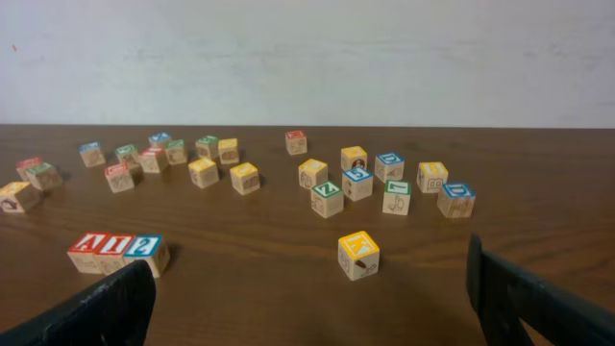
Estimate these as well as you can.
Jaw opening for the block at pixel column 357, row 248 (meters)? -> That'd be about 0.043 m.
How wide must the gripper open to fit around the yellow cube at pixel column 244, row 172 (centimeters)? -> About 3.7 cm, judging by the image.
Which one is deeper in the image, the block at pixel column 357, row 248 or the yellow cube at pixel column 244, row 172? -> The yellow cube, by depth.
